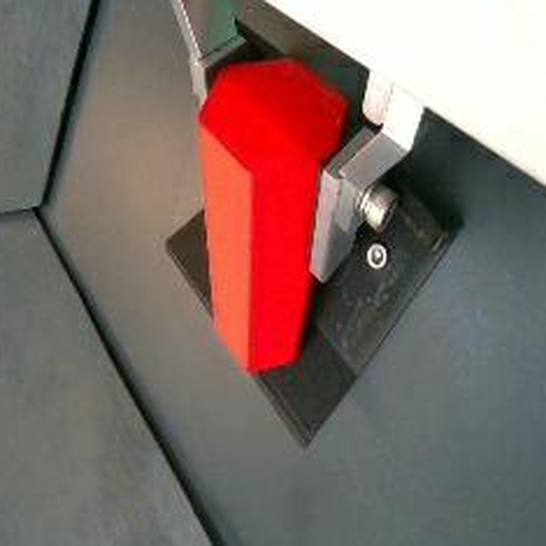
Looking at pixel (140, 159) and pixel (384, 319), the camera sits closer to pixel (384, 319).
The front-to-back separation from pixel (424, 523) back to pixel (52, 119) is 4.7 inches.
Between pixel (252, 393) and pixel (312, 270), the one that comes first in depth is pixel (312, 270).
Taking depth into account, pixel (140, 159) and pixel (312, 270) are 7.5 inches apart.
